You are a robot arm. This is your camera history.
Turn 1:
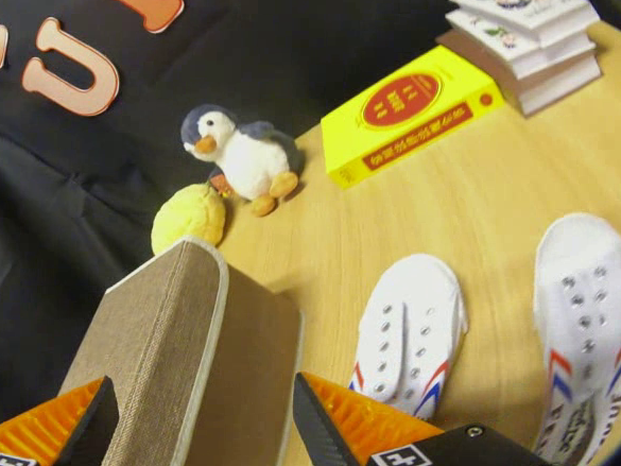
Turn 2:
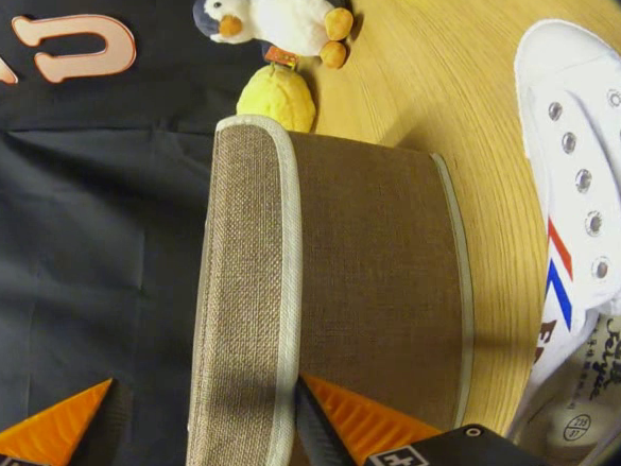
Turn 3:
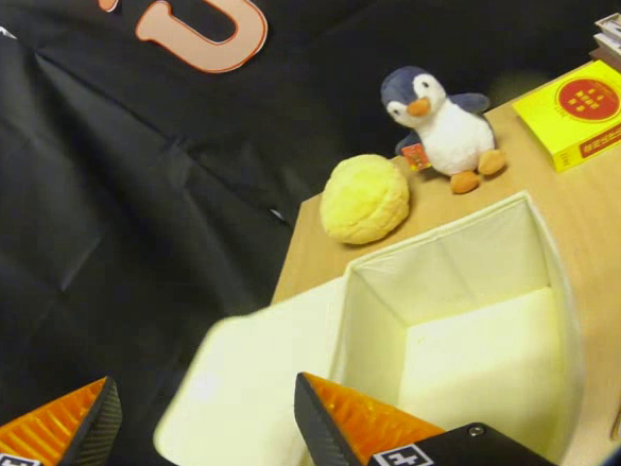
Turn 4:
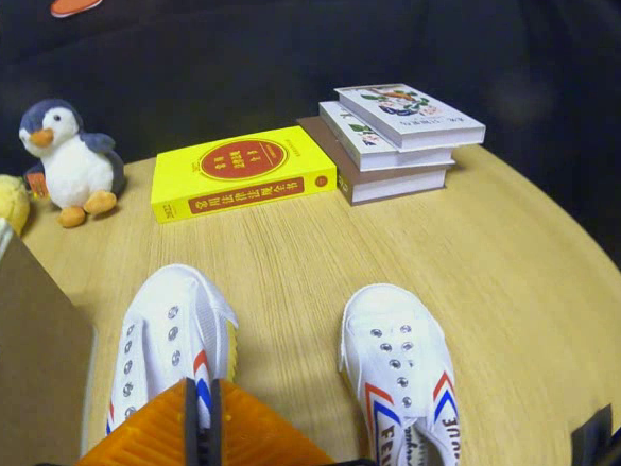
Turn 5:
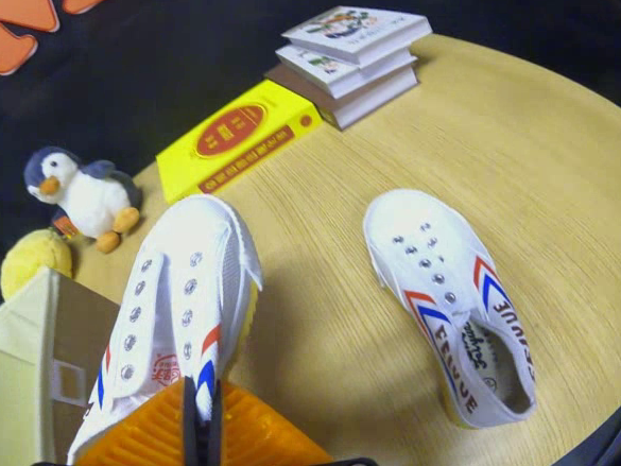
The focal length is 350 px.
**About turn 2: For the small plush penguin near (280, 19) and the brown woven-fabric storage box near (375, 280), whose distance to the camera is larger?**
small plush penguin

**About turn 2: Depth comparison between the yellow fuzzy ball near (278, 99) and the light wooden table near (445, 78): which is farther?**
yellow fuzzy ball

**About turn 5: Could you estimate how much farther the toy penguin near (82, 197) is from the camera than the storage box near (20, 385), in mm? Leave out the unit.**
210

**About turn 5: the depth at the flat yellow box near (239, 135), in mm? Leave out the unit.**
520

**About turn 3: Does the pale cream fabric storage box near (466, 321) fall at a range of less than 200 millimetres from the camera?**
nope

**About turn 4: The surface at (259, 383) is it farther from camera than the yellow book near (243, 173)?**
nope

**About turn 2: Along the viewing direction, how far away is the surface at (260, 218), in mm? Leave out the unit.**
160

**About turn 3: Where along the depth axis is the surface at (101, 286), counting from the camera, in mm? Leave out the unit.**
742

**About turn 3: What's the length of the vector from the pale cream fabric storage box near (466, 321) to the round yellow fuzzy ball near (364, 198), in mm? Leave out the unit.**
275

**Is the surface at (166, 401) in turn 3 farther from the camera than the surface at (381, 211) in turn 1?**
yep

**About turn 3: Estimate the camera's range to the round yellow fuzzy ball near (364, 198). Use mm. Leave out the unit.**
559

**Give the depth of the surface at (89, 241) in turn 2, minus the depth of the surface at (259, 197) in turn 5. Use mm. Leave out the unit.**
453

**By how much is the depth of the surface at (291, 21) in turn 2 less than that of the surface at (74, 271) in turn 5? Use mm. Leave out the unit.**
162

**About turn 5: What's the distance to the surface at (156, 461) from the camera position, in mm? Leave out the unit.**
71

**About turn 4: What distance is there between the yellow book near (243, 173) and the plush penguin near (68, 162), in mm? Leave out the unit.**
279

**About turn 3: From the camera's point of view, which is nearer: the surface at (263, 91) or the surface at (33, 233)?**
surface at (33, 233)

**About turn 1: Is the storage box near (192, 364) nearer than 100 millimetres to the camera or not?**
nope

